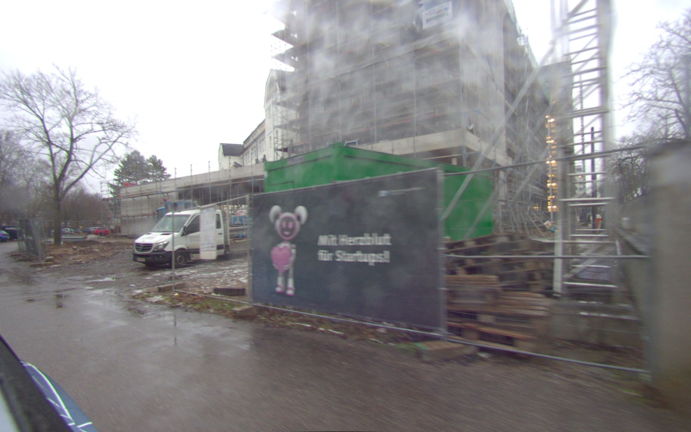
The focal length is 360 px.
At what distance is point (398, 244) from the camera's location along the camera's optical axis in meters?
4.22

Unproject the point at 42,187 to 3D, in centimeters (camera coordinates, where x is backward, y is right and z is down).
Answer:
(-6068, -5026, -450)

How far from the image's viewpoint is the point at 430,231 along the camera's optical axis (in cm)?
403

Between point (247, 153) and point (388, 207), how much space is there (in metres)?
78.1

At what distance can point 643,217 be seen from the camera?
20.3 ft

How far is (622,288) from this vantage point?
16.9 ft

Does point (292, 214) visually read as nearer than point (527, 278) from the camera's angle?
Yes

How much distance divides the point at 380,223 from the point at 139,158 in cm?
8826

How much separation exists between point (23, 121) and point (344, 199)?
27.4 metres

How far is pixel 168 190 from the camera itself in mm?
35164

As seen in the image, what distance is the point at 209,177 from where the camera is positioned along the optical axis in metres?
31.4

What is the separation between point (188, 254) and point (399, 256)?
12134 mm

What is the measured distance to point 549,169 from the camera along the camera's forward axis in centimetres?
6326

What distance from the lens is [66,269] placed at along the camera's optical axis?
46.1 feet

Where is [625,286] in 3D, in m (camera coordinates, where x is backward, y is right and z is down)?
(-5.68, 4.51, 1.11)

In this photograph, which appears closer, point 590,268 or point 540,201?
point 590,268

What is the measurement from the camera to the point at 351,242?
15.2 feet

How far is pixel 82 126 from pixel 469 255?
28833 millimetres

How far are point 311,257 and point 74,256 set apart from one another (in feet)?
60.4

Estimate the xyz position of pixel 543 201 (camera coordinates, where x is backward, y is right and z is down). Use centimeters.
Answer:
(-6314, 3584, -230)

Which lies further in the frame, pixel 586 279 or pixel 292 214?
pixel 586 279

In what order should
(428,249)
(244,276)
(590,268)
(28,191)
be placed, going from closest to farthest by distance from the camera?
1. (428,249)
2. (590,268)
3. (244,276)
4. (28,191)

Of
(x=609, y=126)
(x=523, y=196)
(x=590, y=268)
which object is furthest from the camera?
(x=523, y=196)
